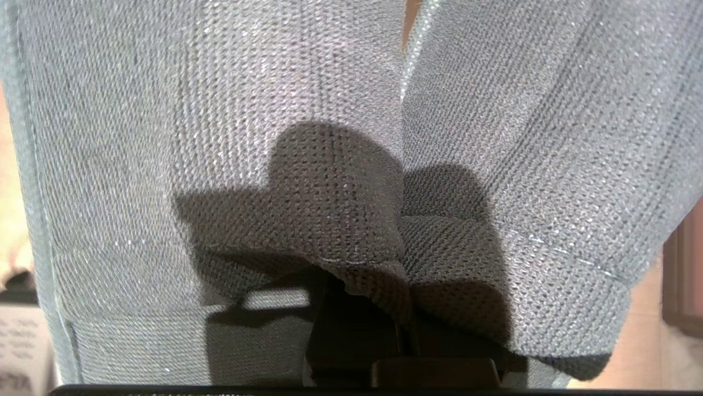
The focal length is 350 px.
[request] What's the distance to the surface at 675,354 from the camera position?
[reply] 58.3 centimetres
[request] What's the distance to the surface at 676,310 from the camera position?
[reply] 57.8 centimetres
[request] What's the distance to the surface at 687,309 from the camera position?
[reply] 56.6 centimetres
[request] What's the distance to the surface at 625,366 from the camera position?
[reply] 57.9 centimetres
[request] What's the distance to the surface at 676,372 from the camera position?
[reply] 58.0 centimetres
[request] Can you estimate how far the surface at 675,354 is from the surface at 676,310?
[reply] 7.5 centimetres
